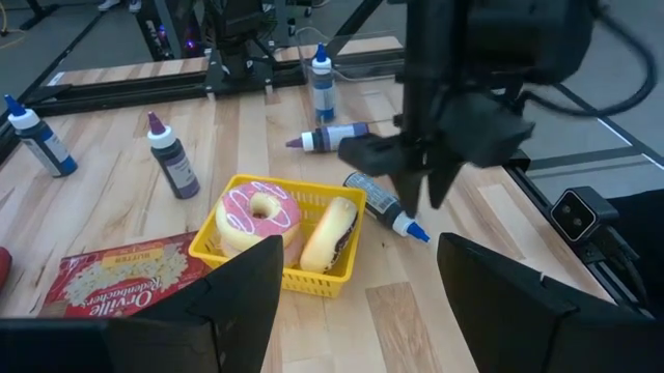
Where along the depth axis is pixel 396,299, counting from the camera (millimetres)? Tell me briefly.
=> It's about 333 millimeters away.
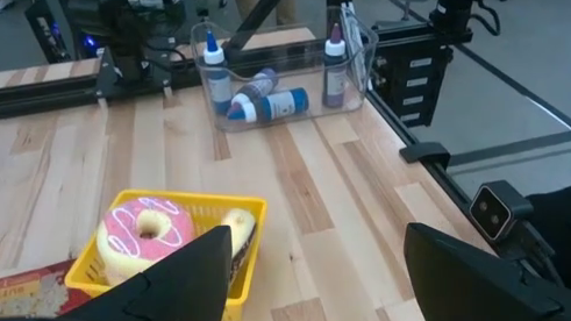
Where along the depth axis is pixel 516,83, counting from the camera (millimetres)? Tell me briefly.
=> It's about 2339 millimeters away.
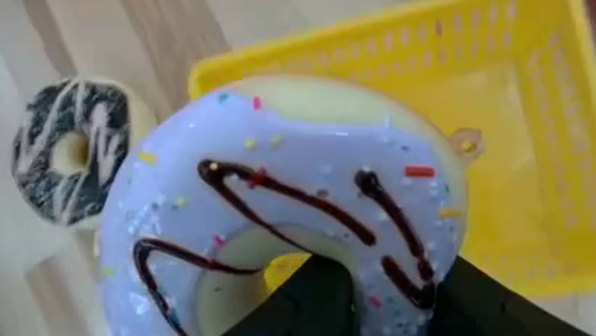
Where along the depth axis is pixel 205,121, counting from the camera (millimetres)? Tell me briefly.
=> It's about 80 millimeters away.
